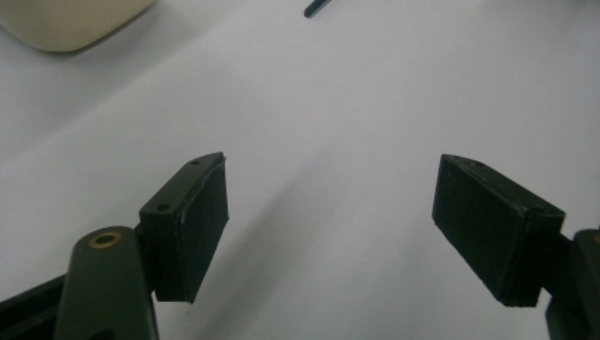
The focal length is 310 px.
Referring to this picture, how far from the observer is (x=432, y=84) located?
0.662ft

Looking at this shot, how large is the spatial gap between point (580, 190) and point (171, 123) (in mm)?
243

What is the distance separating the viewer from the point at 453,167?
93 millimetres

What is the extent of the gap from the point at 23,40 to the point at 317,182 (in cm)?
16.1

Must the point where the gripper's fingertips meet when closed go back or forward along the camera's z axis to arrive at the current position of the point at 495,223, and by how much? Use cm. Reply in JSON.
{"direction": "back", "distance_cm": 3.6}

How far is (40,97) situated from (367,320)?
0.622ft

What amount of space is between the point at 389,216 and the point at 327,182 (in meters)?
0.036

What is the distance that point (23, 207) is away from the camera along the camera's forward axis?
0.130m

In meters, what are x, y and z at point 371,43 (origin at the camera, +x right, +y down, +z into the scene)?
(0.048, -0.086, 0.208)

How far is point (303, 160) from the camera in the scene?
162 millimetres

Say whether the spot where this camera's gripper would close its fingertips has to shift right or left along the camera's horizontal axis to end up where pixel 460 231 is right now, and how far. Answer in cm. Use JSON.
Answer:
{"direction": "right", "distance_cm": 3.7}

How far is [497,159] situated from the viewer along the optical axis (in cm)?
18.5

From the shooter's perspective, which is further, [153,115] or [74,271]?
[153,115]

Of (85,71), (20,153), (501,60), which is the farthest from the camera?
(501,60)

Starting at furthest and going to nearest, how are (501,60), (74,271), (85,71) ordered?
(501,60)
(85,71)
(74,271)

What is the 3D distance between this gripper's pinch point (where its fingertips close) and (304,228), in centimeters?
4.5

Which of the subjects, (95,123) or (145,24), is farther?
(145,24)

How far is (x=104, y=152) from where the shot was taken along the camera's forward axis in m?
0.145

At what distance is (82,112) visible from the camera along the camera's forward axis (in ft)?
0.498

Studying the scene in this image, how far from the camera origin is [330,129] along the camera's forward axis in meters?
0.173

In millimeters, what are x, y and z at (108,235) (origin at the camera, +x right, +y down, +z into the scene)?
(-42, 14, 66)

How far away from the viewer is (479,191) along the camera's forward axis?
0.082m

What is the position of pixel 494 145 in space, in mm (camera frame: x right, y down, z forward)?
(121, -16, 190)

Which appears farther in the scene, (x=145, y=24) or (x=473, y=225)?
(x=145, y=24)

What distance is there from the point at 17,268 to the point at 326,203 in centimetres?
13.1

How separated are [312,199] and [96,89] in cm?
12.5

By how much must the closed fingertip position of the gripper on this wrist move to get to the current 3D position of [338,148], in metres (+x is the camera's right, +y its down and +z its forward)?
(0.011, -0.014, 0.057)
